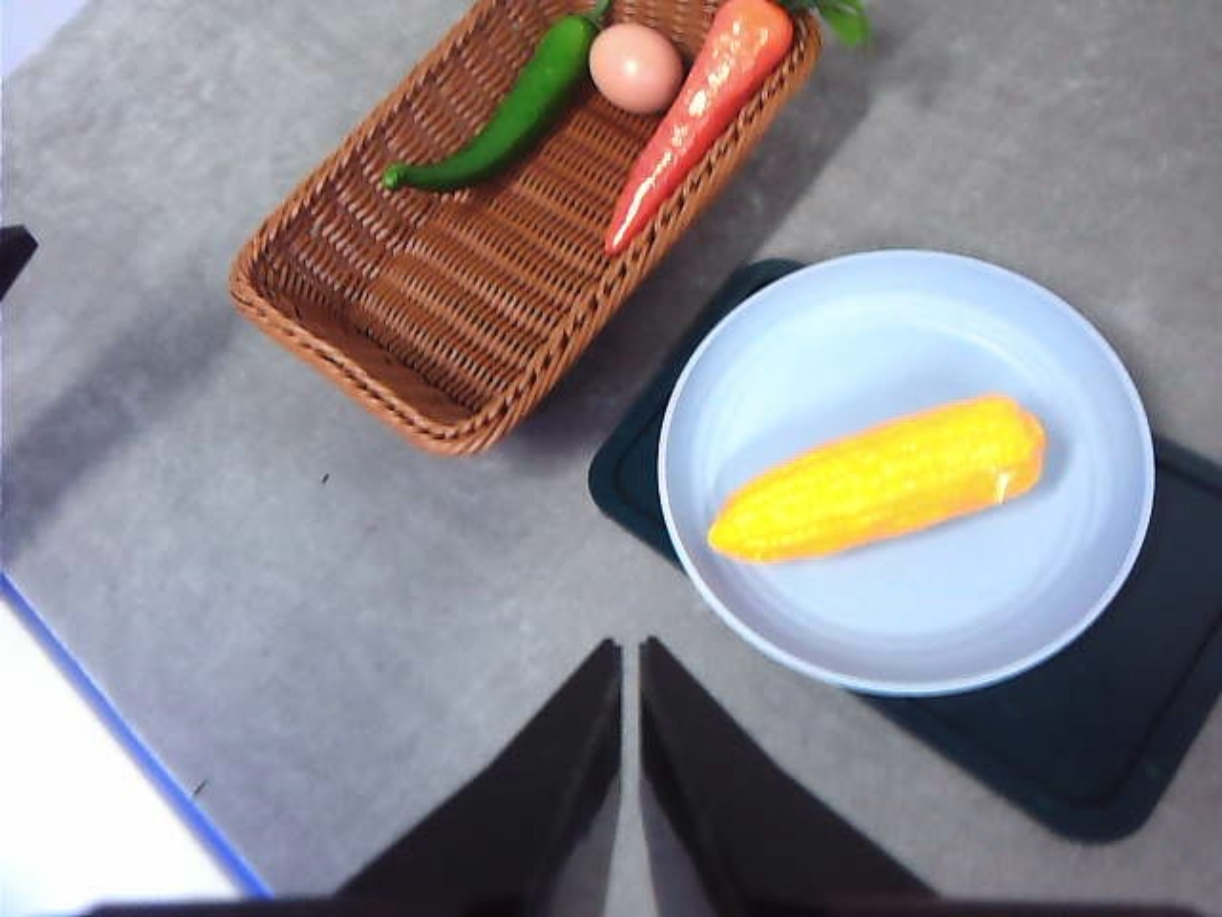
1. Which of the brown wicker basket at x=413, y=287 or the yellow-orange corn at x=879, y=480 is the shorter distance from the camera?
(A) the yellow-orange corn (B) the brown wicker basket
A
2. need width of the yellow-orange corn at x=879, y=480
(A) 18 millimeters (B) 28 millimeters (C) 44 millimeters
C
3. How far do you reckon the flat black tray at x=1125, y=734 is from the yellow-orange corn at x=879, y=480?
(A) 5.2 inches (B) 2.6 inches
A
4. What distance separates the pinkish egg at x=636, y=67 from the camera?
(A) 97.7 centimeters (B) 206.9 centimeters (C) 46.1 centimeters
C
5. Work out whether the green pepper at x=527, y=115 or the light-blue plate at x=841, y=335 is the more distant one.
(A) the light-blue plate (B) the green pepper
B
